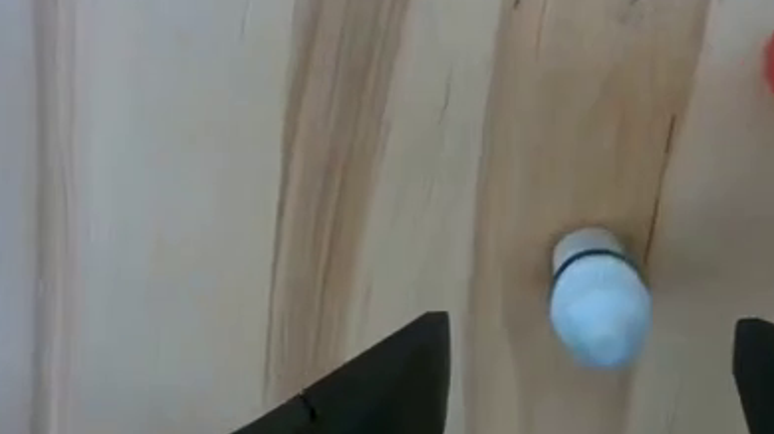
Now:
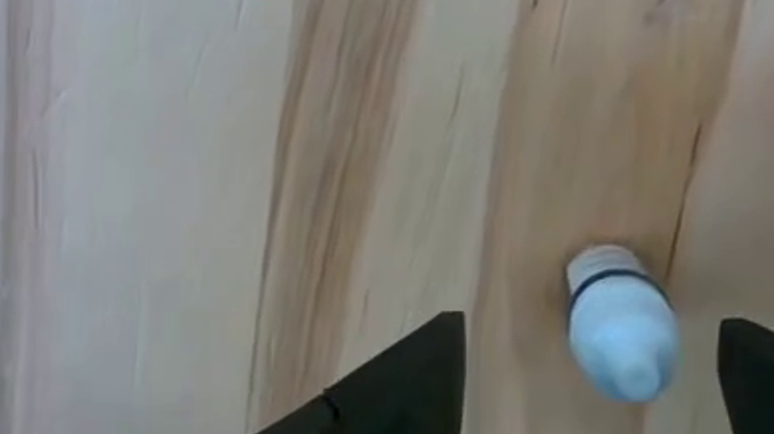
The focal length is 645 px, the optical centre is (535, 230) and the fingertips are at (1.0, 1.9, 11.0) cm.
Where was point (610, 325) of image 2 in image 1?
[585, 300]
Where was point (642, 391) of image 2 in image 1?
[611, 357]
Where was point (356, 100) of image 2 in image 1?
[354, 103]
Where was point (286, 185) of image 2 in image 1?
[292, 183]
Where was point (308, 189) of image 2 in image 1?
[313, 186]
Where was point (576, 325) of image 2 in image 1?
[556, 302]
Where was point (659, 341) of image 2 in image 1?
[628, 313]
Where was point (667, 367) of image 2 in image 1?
[637, 336]
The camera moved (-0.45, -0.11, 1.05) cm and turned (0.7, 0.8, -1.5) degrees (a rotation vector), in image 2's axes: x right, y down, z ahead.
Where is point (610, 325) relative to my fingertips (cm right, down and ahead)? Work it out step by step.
Same point in image 1: (585, 300)
Lens distortion: small
Without the rotation = (585, 300) rotated by (-0.7, -0.8, 1.5) degrees = (574, 309)
Parallax in x = 574 - 610 = -36 px
Pixels from centre = 574 - 535 = 39 px
Depth = (focal length * move right - pixels from centre * move ahead) / parallax = (645 * (-0.45) - 39 * 1.05) / (-36) = (-290.25 - 40.95) / (-36) = -331.2 / (-36) = 9.2 cm
Right of the camera = (x - centre x) * depth / focal length = (610 - 535) * 9.2 / 645 = 1.1 cm
Down from the camera = (y - centre y) * depth / focal length = (325 - 230) * 9.2 / 645 = 1.4 cm
From the fingertips = (right, down, depth) - fingertips = (1.1, 1.4, 9.2) - (1.0, 1.9, 11.0) = (0.1, -0.5, -1.8) cm
If I closed now, would that point be between the fingertips? maybe
